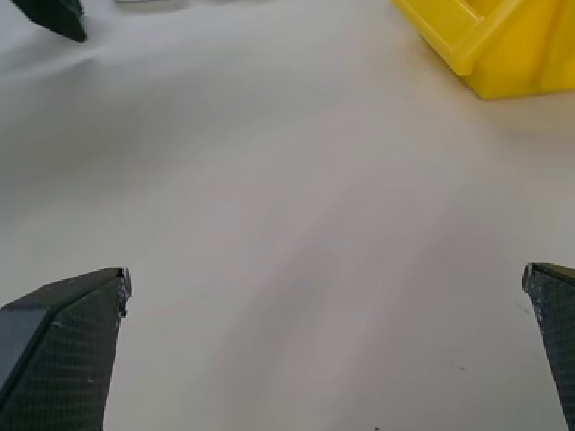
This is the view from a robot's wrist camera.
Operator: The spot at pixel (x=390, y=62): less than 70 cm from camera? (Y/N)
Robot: Y
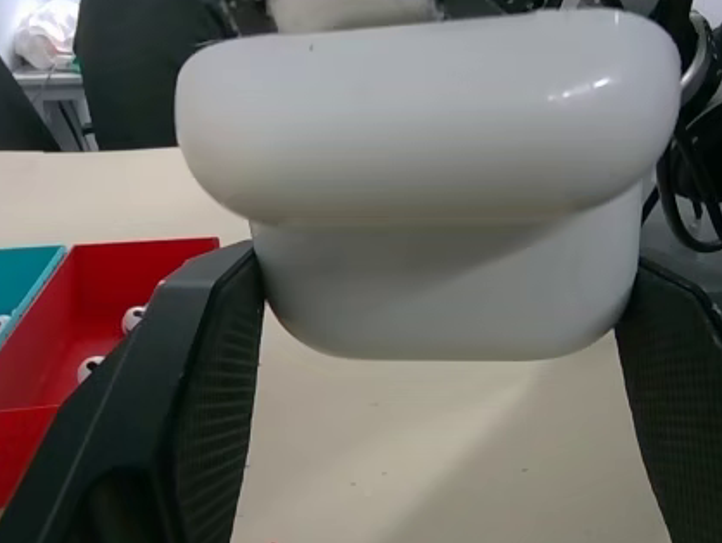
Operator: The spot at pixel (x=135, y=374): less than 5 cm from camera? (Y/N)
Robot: N
